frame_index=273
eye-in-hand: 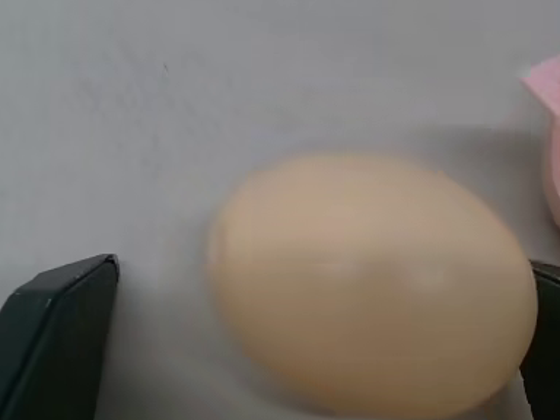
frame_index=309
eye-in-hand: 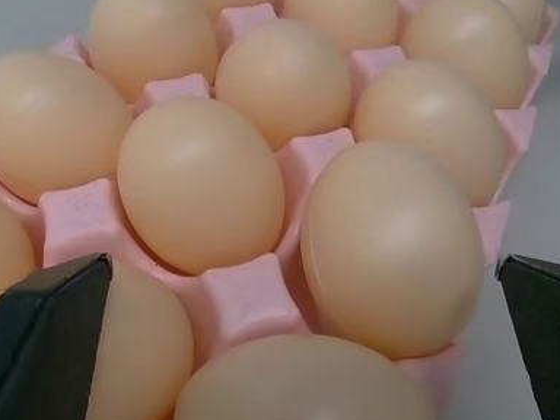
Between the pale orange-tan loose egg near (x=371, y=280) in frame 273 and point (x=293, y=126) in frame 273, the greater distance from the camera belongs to point (x=293, y=126) in frame 273.
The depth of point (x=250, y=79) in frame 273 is 5.1 inches.
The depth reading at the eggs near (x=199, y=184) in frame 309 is 4.8 inches.
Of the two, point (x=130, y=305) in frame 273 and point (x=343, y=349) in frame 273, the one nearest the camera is point (x=343, y=349) in frame 273.
